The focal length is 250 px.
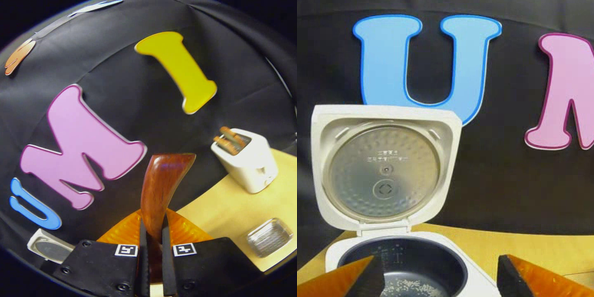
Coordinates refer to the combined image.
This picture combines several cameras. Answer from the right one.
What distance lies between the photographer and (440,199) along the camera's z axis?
45.9 centimetres

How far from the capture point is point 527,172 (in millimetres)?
567

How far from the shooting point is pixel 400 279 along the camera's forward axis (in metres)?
0.41

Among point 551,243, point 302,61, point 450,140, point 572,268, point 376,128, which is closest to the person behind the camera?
point 376,128

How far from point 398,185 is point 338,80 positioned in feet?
1.10

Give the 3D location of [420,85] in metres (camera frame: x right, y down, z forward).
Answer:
(-0.053, -0.155, 0.516)

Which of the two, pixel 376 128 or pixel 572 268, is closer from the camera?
pixel 376 128

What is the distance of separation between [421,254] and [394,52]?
475mm

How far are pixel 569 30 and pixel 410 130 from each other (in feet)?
1.39

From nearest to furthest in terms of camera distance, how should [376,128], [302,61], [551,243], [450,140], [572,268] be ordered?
1. [376,128]
2. [450,140]
3. [572,268]
4. [302,61]
5. [551,243]

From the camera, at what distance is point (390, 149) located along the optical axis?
373mm

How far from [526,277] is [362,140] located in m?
0.30

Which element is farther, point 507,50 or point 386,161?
point 507,50

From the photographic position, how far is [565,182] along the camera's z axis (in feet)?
1.83

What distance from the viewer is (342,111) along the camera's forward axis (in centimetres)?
31.3

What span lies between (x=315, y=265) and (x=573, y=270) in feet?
1.96

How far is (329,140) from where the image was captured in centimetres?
31.9

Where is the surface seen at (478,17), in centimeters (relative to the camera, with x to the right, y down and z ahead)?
(7.1, -31.5, 45.3)

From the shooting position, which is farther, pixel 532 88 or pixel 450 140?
pixel 532 88

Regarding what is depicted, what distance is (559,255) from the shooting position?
1.729ft

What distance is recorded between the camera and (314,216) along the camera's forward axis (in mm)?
699

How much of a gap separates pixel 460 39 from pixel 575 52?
251mm

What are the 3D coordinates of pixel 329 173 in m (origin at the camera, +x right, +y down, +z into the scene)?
(-0.173, 0.043, 0.336)
